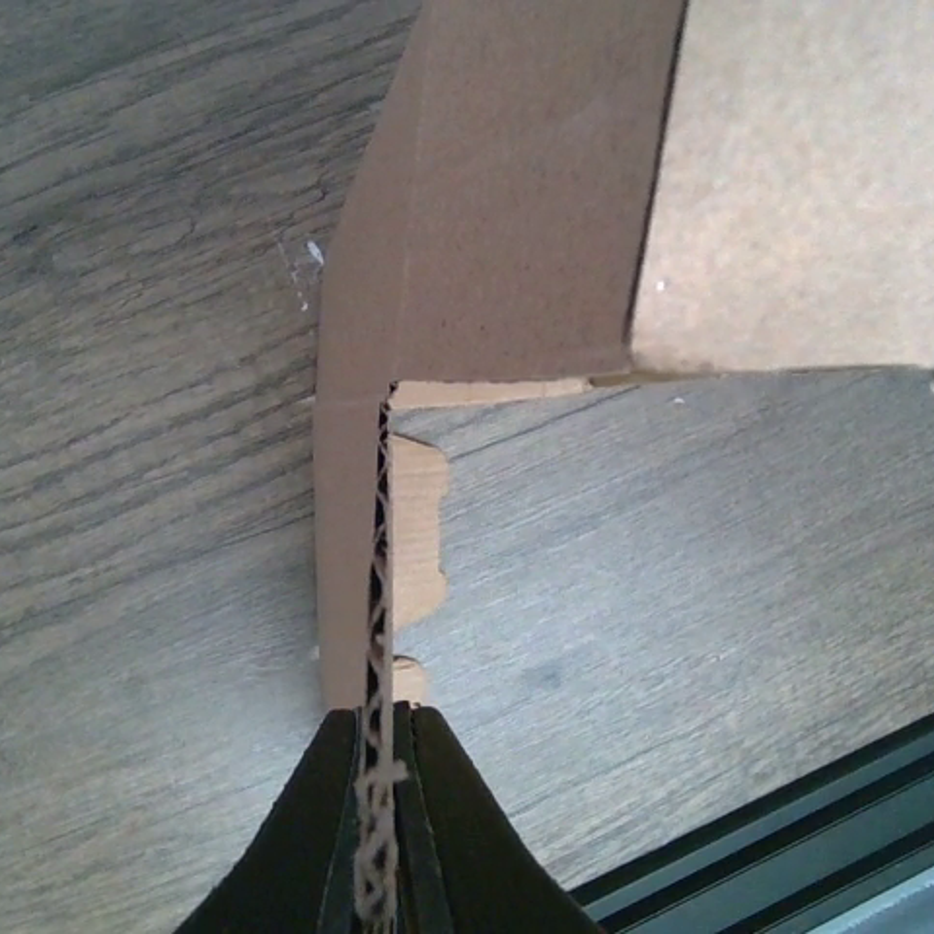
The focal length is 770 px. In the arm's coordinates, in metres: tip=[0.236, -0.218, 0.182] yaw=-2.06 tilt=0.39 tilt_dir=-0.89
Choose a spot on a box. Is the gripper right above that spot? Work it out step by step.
Box: pixel (608, 193)
Where the gripper would land: (305, 534)
Offset right in the picture ≈ 0.009 m
Offset up in the picture ≈ 0.057 m
Picture right, in the arm's axes = (cos(yaw), sin(yaw)) = (cos(-2.06), sin(-2.06)) = (-0.470, -0.883)
Picture up, in the arm's axes = (-sin(yaw), cos(yaw)) = (0.883, -0.470)
Move = offset right × picture right + offset up × picture up = 0.009 × (-0.470, -0.883) + 0.057 × (0.883, -0.470) = (0.046, -0.035) m
Goal = tip + move = (0.236, -0.218) + (0.046, -0.035) = (0.282, -0.253) m
Length of the move = √(0.046² + (-0.035)²) = 0.058 m
Lined up (within 0.02 m)? 0.058 ≥ 0.02, so no
